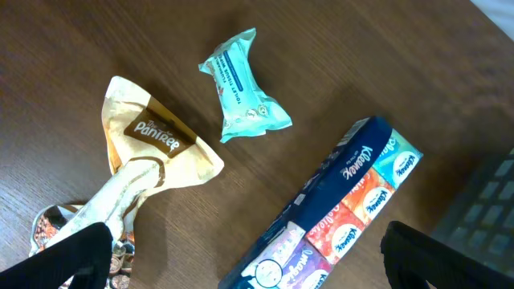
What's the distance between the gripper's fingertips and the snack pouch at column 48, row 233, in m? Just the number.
0.292
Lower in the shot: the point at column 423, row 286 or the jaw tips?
the point at column 423, row 286
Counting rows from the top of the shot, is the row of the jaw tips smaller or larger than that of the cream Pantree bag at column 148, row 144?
larger
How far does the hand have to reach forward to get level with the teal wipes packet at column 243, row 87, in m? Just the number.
0.210
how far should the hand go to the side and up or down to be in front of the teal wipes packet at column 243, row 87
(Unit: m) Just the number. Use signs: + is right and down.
[-0.014, -0.004]
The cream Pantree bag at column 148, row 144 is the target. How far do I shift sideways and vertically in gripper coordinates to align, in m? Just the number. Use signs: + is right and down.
[-0.112, 0.046]
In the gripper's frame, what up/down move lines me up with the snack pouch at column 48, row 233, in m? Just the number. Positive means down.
0.133
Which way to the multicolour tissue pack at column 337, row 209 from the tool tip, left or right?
right
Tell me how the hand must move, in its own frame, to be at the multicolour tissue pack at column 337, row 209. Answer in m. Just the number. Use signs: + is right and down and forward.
[0.085, 0.110, 0.147]
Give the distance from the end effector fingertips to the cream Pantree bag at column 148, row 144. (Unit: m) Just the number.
0.209
